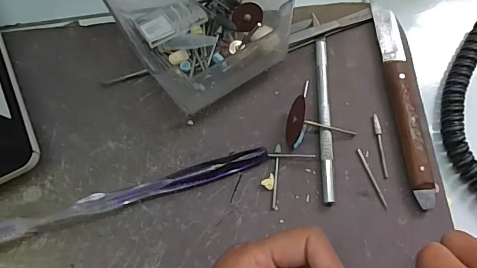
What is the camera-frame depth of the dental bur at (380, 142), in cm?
27.5
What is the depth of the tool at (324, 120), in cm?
28.0
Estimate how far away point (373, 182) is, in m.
0.266
